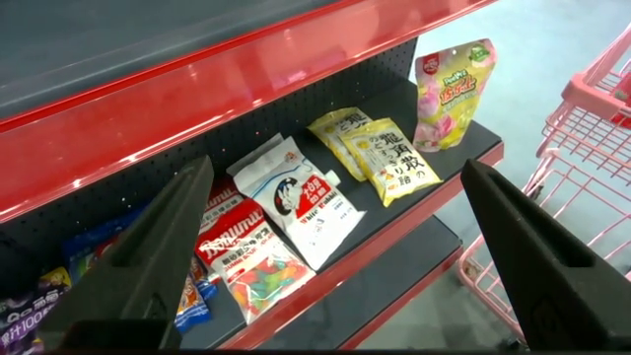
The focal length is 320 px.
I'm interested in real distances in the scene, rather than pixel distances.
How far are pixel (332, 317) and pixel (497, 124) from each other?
1216 millimetres
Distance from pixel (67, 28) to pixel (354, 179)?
507 millimetres
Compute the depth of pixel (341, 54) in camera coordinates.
215 millimetres
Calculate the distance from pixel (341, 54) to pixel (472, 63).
487 millimetres
